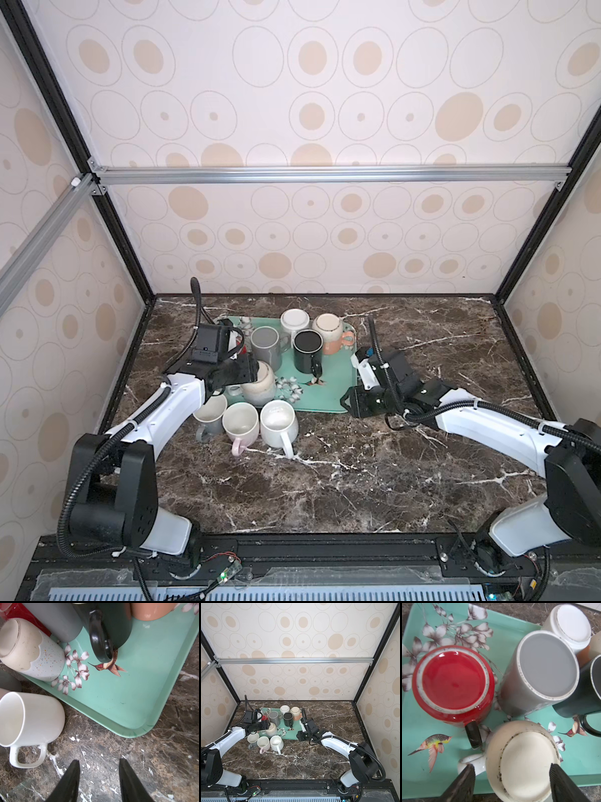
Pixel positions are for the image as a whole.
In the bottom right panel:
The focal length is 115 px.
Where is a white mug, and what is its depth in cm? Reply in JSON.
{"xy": [571, 622], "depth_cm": 19.0}
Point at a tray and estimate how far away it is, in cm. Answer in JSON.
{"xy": [403, 727], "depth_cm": 17.2}
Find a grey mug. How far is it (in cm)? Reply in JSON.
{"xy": [546, 668], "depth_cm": 12.0}
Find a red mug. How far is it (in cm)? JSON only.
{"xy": [453, 683], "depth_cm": 12.1}
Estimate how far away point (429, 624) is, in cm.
21.0
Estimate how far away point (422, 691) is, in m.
0.111
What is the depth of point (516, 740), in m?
0.115
